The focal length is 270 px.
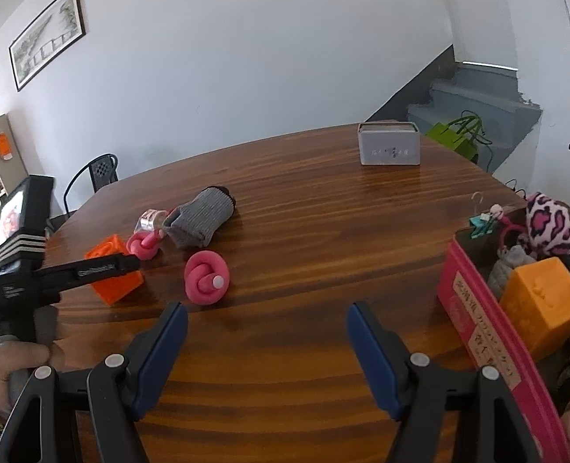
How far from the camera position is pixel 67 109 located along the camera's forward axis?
165.5cm

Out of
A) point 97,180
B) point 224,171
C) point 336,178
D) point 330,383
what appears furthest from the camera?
point 97,180

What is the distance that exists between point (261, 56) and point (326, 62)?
1.428 ft

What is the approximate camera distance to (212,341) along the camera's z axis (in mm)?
204

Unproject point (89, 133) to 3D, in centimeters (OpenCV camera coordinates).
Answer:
(-171.3, -88.3, 180.9)

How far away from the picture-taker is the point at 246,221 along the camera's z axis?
1.180 ft

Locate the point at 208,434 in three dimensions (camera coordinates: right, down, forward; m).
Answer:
(-0.048, 0.134, 0.136)

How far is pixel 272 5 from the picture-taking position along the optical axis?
131.0cm

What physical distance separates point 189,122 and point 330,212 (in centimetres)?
182.6

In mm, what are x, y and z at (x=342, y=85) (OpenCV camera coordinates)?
(408, -989, 1621)

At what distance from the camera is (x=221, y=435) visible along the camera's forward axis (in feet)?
0.441

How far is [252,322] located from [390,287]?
4.83 inches

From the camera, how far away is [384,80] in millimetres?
1570

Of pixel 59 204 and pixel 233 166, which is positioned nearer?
pixel 233 166

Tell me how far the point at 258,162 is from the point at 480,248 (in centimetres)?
46.5

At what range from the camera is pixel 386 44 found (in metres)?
1.416

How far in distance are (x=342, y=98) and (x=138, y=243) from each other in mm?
1749

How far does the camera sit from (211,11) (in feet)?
4.338

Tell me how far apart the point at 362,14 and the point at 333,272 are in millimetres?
1880

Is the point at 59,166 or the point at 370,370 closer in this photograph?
the point at 370,370

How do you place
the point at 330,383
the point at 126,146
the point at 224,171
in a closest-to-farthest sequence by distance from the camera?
1. the point at 330,383
2. the point at 224,171
3. the point at 126,146

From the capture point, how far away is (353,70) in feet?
5.085

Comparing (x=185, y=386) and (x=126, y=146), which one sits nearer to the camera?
(x=185, y=386)
